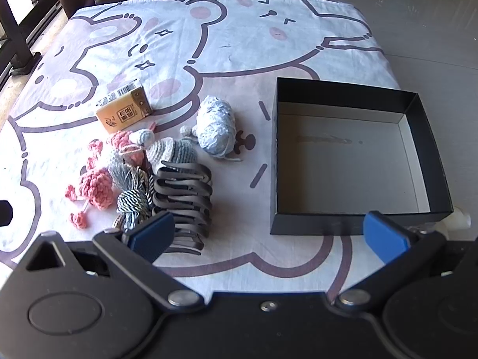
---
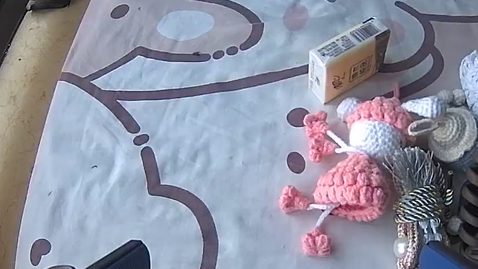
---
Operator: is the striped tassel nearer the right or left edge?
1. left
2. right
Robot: 2
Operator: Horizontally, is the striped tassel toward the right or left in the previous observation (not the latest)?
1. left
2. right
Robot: 1
